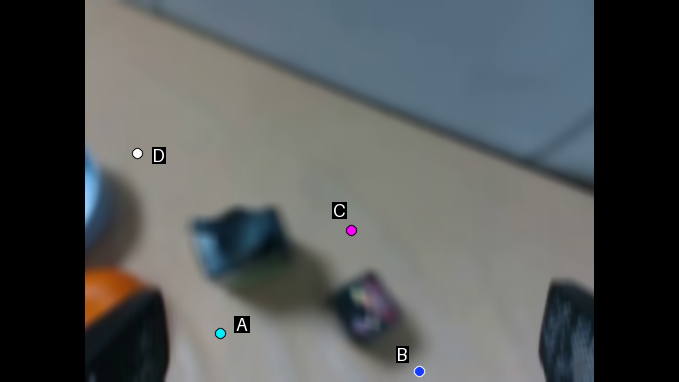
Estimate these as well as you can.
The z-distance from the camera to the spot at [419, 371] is 44 centimetres.
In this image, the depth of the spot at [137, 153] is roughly 47 centimetres.
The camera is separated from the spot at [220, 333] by 43 centimetres.
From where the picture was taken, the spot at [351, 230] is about 46 centimetres away.
